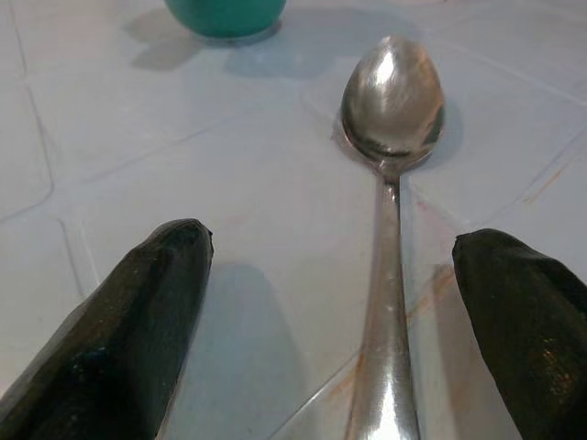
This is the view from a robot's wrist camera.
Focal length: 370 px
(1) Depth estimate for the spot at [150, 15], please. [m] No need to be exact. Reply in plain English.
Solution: The spot at [150, 15] lies at roughly 0.24 m from the camera.
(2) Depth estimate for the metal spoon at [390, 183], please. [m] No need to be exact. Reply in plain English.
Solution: The metal spoon at [390, 183] lies at roughly 0.13 m from the camera.
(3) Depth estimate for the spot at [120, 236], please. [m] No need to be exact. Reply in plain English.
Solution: The spot at [120, 236] lies at roughly 0.12 m from the camera.
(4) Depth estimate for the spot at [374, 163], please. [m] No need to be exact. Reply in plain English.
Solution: The spot at [374, 163] lies at roughly 0.14 m from the camera.
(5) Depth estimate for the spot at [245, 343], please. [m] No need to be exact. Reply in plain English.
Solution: The spot at [245, 343] lies at roughly 0.09 m from the camera.
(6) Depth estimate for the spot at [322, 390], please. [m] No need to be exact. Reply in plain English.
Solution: The spot at [322, 390] lies at roughly 0.09 m from the camera.
